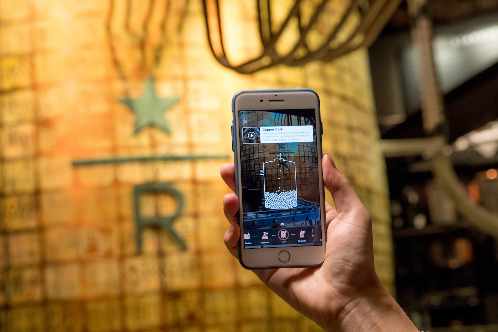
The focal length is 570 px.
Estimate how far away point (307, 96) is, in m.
0.520
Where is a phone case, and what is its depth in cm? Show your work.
Position in the image: (236, 167)
Edges: (261, 90), (264, 269)
Size in pixels = √((264 − 261)² + (269 − 90)²) = 179 px
Actual size ≈ 16.0 cm
Distance = focal length × actual size ÷ size in pixels = 570 × 16.0 ÷ 179 = 50.9 cm
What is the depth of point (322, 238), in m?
0.495
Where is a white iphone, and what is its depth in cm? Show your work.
Position in the image: (279, 178)
Edges: (275, 90), (284, 267)
Size in pixels = √((284 − 275)² + (267 − 90)²) = 177 px
Actual size ≈ 15.7 cm
Distance = focal length × actual size ÷ size in pixels = 570 × 15.7 ÷ 177 = 50.6 cm
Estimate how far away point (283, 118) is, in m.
0.514
